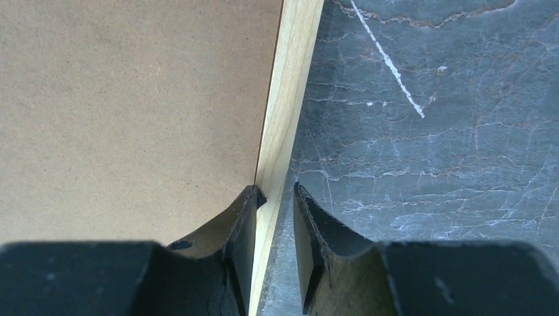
- From this vantage point, how far off is point (153, 226)? Give it in inches.
- About 7.0 in.
- What's the straight distance from point (323, 18) over to point (492, 154)? Give it in inches.
- About 4.4 in.
- What's the camera depth reading for point (205, 162)? Give it in inches.
- About 6.1 in.
- Is it point (323, 18) or point (492, 154) that's closer to the camera?
- Point (323, 18).
- What distance is point (350, 239) from the camera at? Give it in inches.
- About 3.0 in.
- what's the real distance point (306, 70) to point (508, 93)
Give it in inches.
- About 3.8 in.
- Say the depth of point (306, 70). Give it in inches.
- About 5.0 in.
